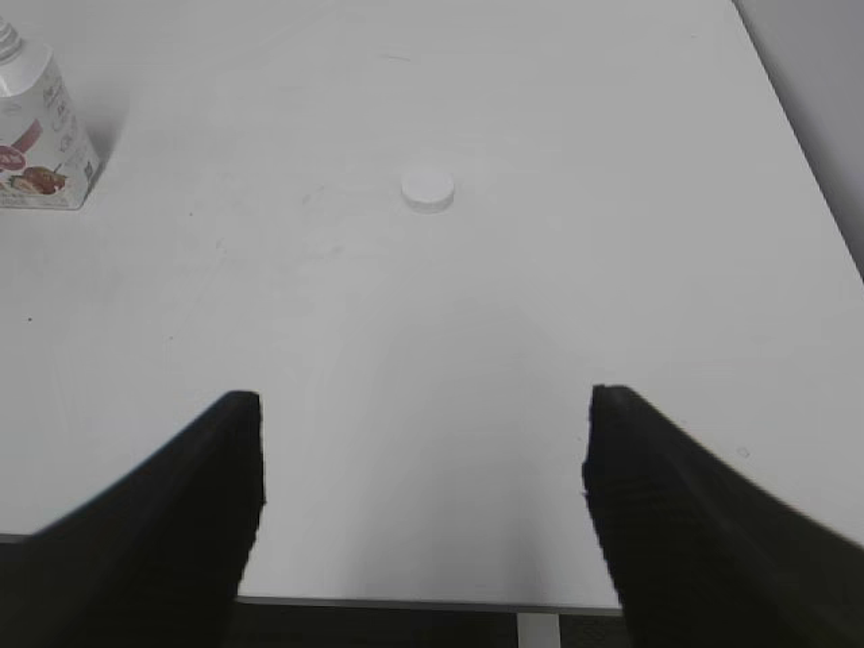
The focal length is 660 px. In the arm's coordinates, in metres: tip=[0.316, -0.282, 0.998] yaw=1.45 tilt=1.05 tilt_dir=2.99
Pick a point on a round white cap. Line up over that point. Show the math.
Round white cap: pixel (427, 188)
Spot straight below the gripper: (396, 645)
Gap right in the picture ≈ 0.019 m
Gap up in the picture ≈ 0.297 m
Picture right, in the arm's axes = (cos(yaw), sin(yaw)) = (cos(1.45), sin(1.45)) = (0.121, 0.993)
Picture up, in the arm's axes = (-sin(yaw), cos(yaw)) = (-0.993, 0.121)
Move = gap right · picture right + gap up · picture up = 0.019 · (0.121, 0.993) + 0.297 · (-0.993, 0.121) = (-0.293, 0.055) m
New position = tip + move = (0.316, -0.282) + (-0.293, 0.055) = (0.023, -0.227) m
Length of the move = √((-0.293)² + 0.055²) = 0.298 m
Lined up before moving (within 0.02 m)? 0.298 ≥ 0.02, so no
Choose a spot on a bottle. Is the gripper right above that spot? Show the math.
Bottle: pixel (49, 161)
Spot straight below the gripper: (396, 645)
Gap right in the picture ≈ -0.224 m
Gap up in the picture ≈ 0.274 m
Picture right, in the arm's axes = (cos(yaw), sin(yaw)) = (cos(1.45), sin(1.45)) = (0.121, 0.993)
Picture up, in the arm's axes = (-sin(yaw), cos(yaw)) = (-0.993, 0.121)
Move = gap right · picture right + gap up · picture up = -0.224 · (0.121, 0.993) + 0.274 · (-0.993, 0.121) = (-0.299, -0.189) m
New position = tip + move = (0.316, -0.282) + (-0.299, -0.189) = (0.017, -0.471) m
Length of the move = √((-0.299)² + (-0.189)²) = 0.354 m
Lined up (within 0.02 m)? 0.354 ≥ 0.02, so no
